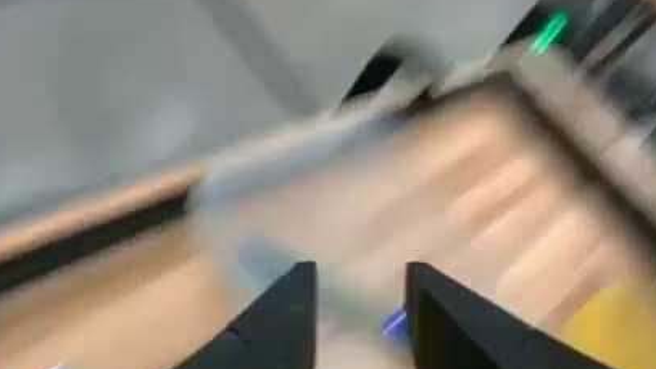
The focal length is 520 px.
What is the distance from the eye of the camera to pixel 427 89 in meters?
0.60

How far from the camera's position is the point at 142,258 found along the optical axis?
0.37 meters

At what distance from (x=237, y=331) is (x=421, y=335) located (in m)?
0.04

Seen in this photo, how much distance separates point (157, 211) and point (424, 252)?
0.796 ft

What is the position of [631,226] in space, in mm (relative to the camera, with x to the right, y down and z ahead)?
(373, 52, 643)

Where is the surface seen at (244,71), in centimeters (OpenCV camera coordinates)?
(-29.9, -40.1, 186.0)

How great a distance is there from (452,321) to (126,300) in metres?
0.31

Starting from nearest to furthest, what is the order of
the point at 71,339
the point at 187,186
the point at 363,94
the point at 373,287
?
the point at 71,339 < the point at 187,186 < the point at 373,287 < the point at 363,94

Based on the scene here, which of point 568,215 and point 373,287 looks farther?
point 568,215

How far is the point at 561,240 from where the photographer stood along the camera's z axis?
1.896 ft

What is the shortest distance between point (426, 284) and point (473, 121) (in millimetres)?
578

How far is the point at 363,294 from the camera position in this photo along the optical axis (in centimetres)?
42.8

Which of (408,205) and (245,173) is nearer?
(245,173)

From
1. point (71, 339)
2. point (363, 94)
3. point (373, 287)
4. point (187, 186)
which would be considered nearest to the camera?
point (71, 339)

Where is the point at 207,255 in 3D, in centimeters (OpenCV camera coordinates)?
(-9.1, 5.3, 38.9)

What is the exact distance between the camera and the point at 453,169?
57.0 centimetres

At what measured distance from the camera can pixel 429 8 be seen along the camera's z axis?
2.67 meters

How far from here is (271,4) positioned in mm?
2159

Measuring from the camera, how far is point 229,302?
1.230 feet

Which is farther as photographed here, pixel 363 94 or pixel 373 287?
pixel 363 94

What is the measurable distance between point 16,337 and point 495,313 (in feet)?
1.04

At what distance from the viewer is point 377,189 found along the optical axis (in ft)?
1.66
